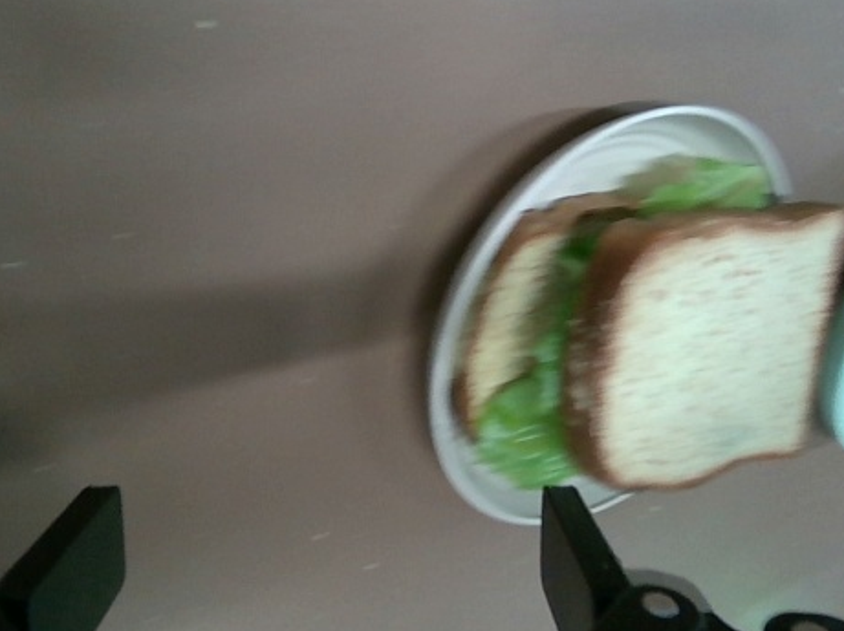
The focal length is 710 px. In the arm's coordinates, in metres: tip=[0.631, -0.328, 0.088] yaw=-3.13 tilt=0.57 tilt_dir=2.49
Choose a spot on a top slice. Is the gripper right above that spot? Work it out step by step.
Top slice: at (707, 344)
Where the gripper would land: (223, 314)
Error right in the picture ~ 0.160 m
Error up in the picture ~ -0.024 m
Picture right, in the arm's axes = (cos(yaw), sin(yaw)) = (cos(-3.13), sin(-3.13)) = (-1.000, -0.012)
Picture up, in the arm's axes = (-sin(yaw), cos(yaw)) = (0.012, -1.000)
Move = error right * picture right + error up * picture up = 0.160 * (-1.000, -0.012) + (-0.024) * (0.012, -1.000) = (-0.160, 0.022) m
Target = tip + move = (0.631, -0.328) + (-0.160, 0.022) = (0.471, -0.306) m
Length of the move = sqrt((-0.160)**2 + 0.022**2) = 0.162 m
Lined up (within 0.02 m)? 0.162 >= 0.02, so no
